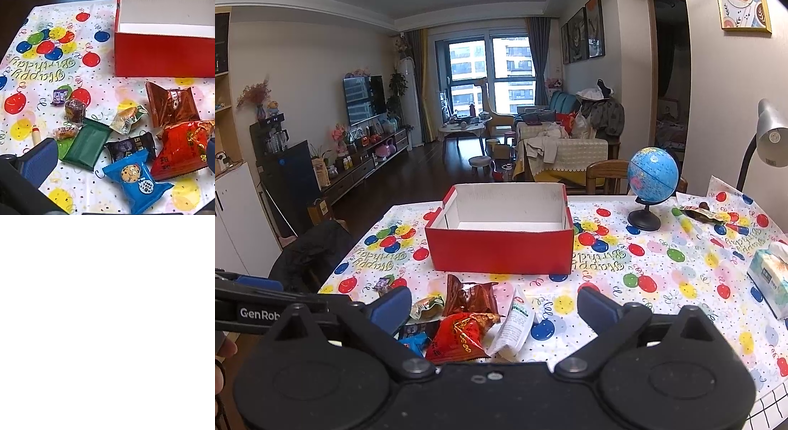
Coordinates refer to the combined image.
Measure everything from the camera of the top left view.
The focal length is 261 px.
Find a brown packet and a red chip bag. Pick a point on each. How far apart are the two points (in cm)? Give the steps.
Brown packet: at (171, 103), depth ≈ 41.2 cm
Red chip bag: at (181, 148), depth ≈ 33.6 cm
Difference in the image plane ≈ 5.4 cm
Depth difference = 41.2 − 33.6 = 7.6 cm
Total distance = √(difference in the image plane² + depth difference²) = √(5.4² + 7.6²) = 9.3 cm
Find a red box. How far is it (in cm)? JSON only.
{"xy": [183, 56], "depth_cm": 47.6}
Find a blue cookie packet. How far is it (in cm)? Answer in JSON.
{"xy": [137, 175], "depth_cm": 32.5}
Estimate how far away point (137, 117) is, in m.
0.405
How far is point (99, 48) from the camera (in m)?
0.582
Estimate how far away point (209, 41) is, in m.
0.448
